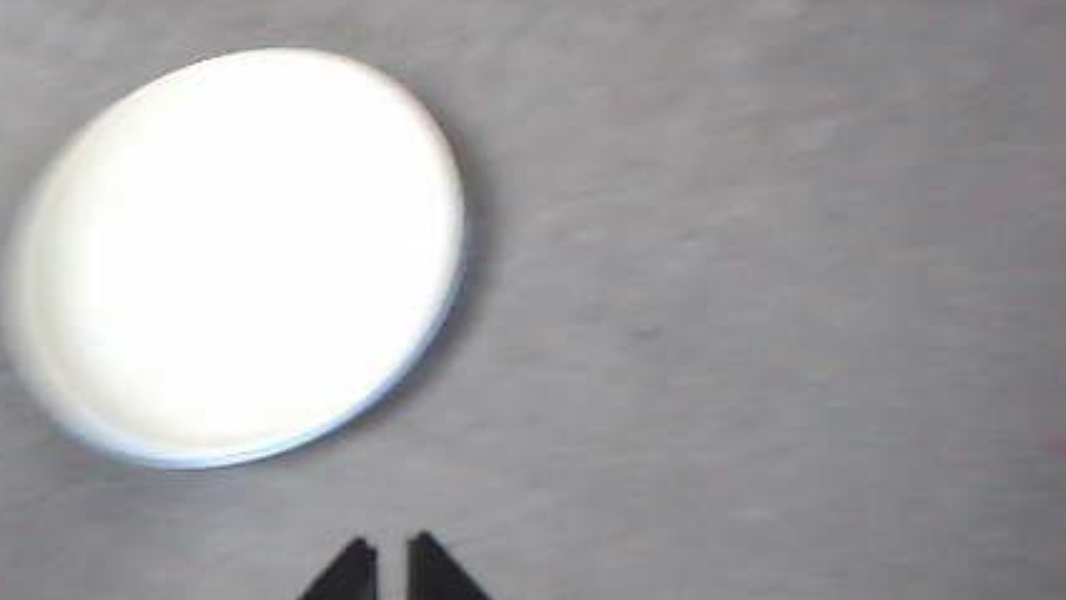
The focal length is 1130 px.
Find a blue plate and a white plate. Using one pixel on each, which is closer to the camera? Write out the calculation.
Blue plate: pixel (166, 453), depth ≈ 47.0 cm
White plate: pixel (237, 252), depth ≈ 52.7 cm
Compare the depths: 47.0 < 52.7
Answer: blue plate
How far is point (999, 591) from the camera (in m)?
0.40
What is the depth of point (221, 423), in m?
0.48
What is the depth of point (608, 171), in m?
0.52
